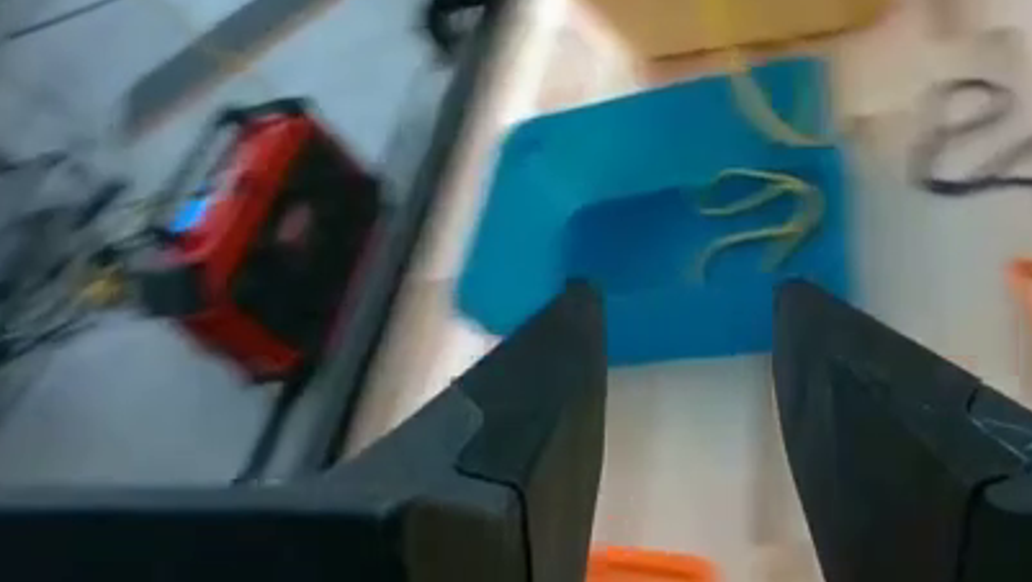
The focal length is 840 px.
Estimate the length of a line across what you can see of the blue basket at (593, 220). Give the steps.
Physical span ~ 18.6 cm
Edge pixels: (473, 239), (845, 204)
Span in the image = sqrt((845 - 473)**2 + (239 - 204)**2) = 374 px
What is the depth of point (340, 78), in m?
2.609
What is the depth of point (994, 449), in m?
0.063
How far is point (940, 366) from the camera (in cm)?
7.9
